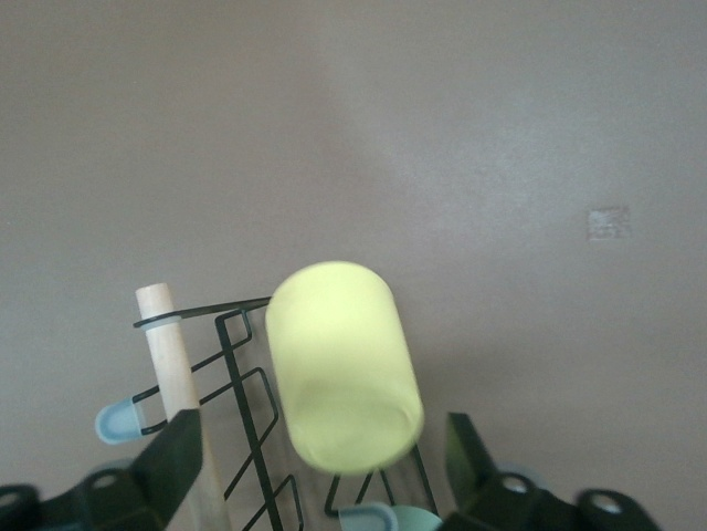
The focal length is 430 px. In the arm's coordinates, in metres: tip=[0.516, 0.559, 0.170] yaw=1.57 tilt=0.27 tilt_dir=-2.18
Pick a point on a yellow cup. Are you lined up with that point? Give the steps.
Yellow cup: pixel (344, 365)
Spot straight below the gripper: (345, 402)
Offset right in the image ≈ -0.001 m
Offset up in the image ≈ 0.016 m
Image right, in the arm's axes = (cos(yaw), sin(yaw)) = (cos(1.57), sin(1.57)) = (0.001, 1.000)
Image up, in the arm's axes = (-sin(yaw), cos(yaw)) = (-1.000, 0.001)
Move = offset right × image right + offset up × image up = -0.001 × (0.001, 1.000) + 0.016 × (-1.000, 0.001) = (-0.016, -0.001) m
Goal = tip + move = (0.516, 0.559) + (-0.016, -0.001) = (0.500, 0.558) m
Distance to move = √((-0.016)² + (-0.001)²) = 0.016 m
Lined up (within 0.02 m)? 0.016 < 0.02, so yes
